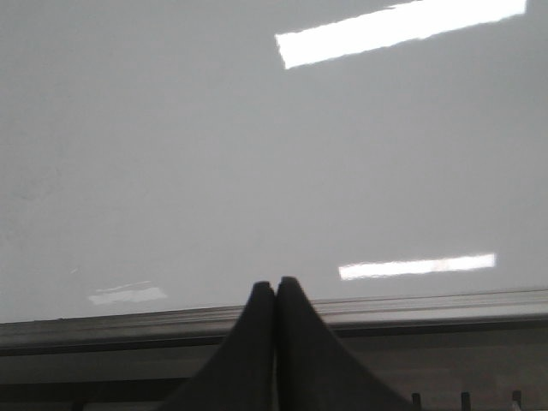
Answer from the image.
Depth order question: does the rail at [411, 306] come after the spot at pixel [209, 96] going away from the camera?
no
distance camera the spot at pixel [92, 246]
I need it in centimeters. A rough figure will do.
about 37 centimeters
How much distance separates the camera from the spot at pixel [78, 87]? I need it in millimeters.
about 405 millimeters
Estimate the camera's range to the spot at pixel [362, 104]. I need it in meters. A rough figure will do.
about 0.33 meters
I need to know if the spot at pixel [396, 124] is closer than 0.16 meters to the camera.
no
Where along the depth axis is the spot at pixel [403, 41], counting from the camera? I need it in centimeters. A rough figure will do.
about 33 centimeters
